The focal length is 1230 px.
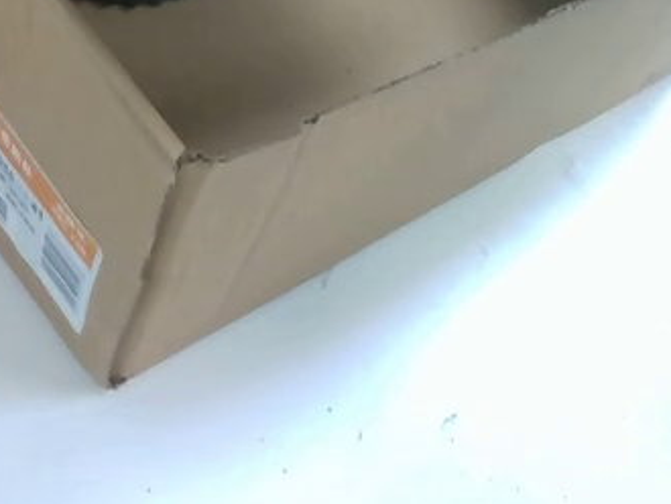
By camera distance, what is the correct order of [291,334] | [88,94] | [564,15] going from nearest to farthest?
[88,94] < [564,15] < [291,334]

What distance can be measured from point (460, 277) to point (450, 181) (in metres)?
0.036

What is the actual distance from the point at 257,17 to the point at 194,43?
0.102 ft

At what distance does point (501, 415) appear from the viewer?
16.63 inches

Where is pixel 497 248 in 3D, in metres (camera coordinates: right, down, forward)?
(0.061, -0.001, 0.460)

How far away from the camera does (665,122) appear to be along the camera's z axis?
52.3 centimetres

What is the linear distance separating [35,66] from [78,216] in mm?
42

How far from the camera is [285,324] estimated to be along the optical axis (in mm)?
415

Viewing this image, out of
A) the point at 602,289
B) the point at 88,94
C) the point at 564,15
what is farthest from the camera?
the point at 602,289

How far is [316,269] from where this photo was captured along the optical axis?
0.419m

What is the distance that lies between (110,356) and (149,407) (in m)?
0.029

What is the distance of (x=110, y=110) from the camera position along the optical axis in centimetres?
29.6

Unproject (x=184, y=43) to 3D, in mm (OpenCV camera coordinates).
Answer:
(-56, -78, 463)

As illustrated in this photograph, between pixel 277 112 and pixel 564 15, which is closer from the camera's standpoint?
pixel 564 15

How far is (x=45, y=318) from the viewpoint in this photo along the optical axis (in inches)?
15.40

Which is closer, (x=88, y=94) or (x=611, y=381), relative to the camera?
(x=88, y=94)

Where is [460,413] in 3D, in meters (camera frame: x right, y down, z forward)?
(0.042, 0.055, 0.418)

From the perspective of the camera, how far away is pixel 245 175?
11.85 inches

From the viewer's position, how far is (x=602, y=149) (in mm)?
504

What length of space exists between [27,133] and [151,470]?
0.109 meters

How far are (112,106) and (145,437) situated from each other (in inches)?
4.95

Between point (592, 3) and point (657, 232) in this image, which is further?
point (657, 232)

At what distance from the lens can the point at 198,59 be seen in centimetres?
46.0
